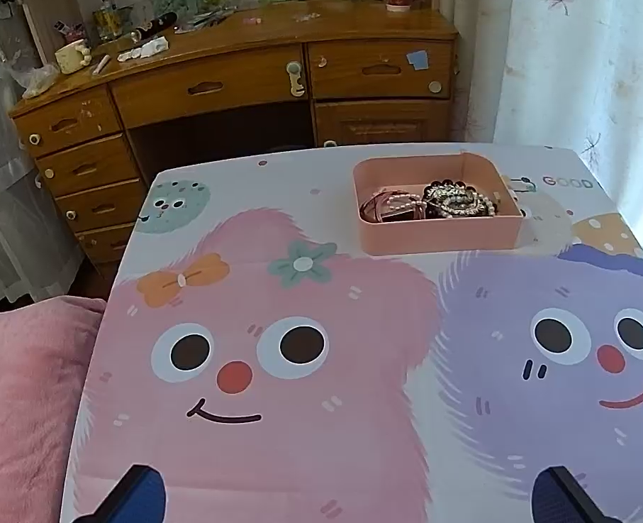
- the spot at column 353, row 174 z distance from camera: 51.0 cm
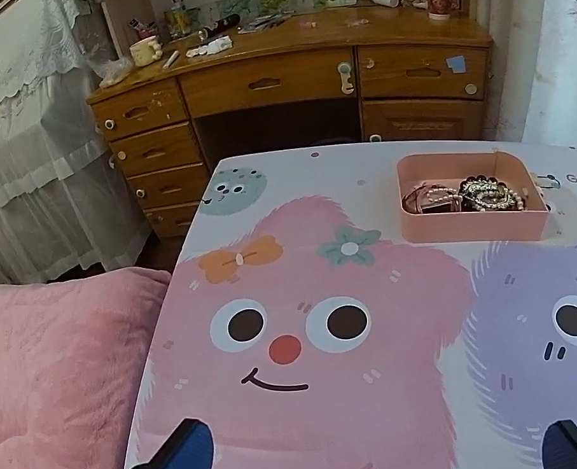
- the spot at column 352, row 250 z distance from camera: 46.6 cm
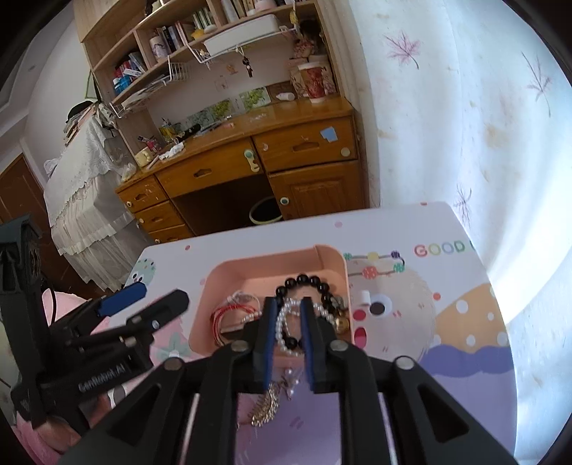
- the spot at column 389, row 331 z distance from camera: 20.6 cm
